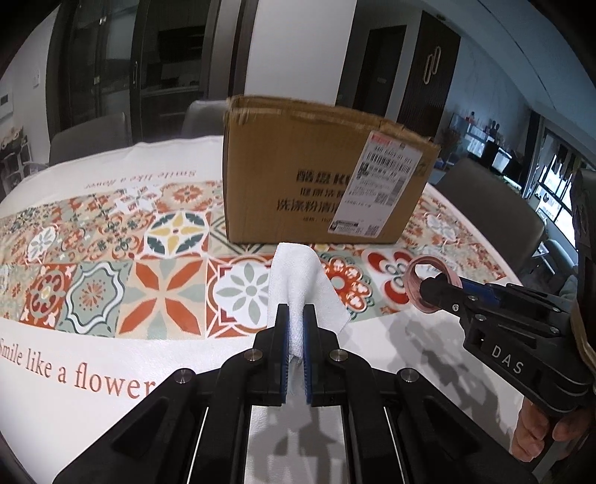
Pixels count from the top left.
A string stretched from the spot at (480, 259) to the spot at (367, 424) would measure 17.3 inches.
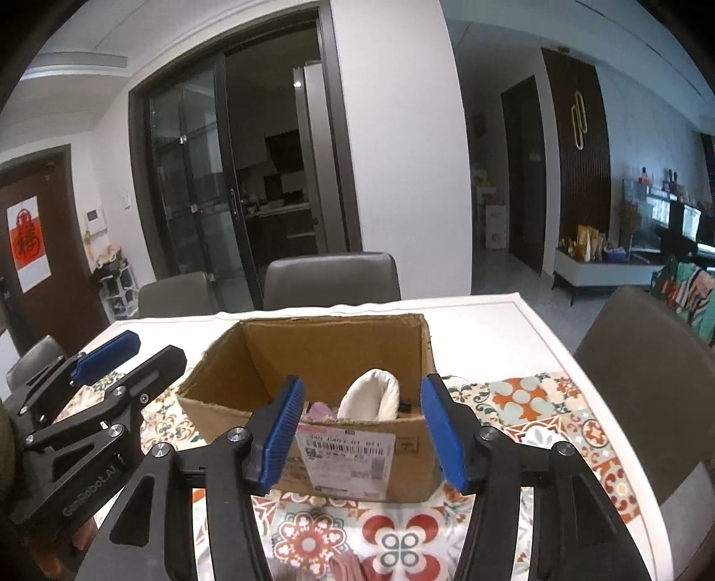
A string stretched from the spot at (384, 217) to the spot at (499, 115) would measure 110.3 inches.
